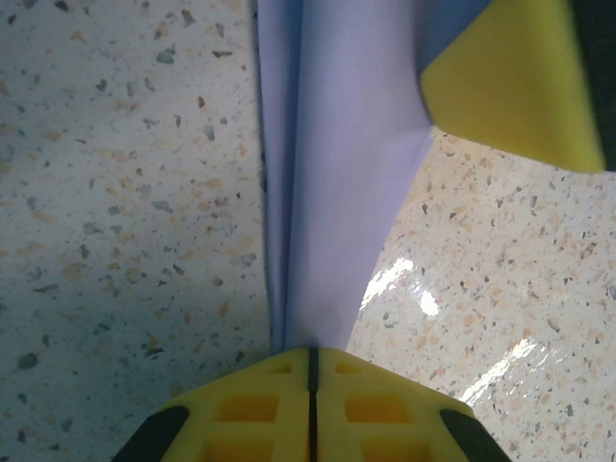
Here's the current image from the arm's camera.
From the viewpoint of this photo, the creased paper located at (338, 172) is 8.9 cm away.
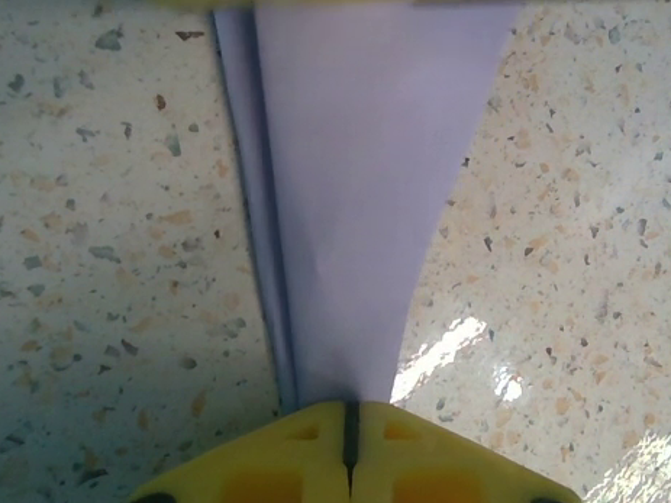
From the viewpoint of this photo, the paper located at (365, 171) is 9.8 cm away.
